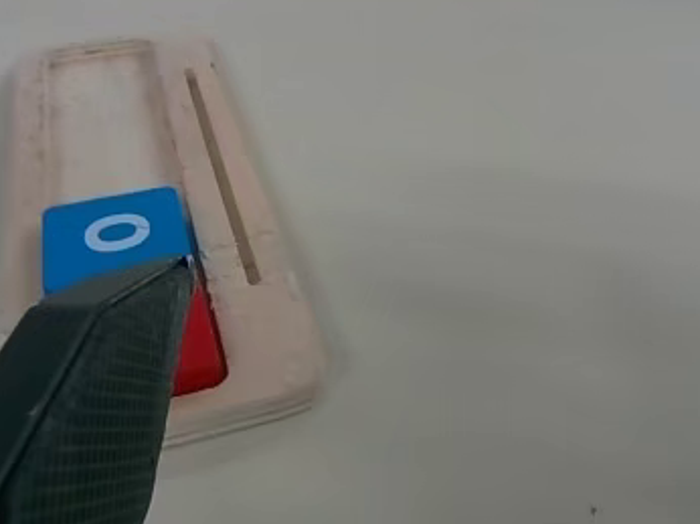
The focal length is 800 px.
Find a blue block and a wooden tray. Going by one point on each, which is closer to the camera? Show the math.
Blue block: at (92, 237), depth ≈ 17.6 cm
Wooden tray: at (114, 116), depth ≈ 24.7 cm
Comparison: 17.6 < 24.7
Answer: blue block
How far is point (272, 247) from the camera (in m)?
0.20
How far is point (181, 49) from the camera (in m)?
0.28
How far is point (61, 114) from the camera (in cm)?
24.7
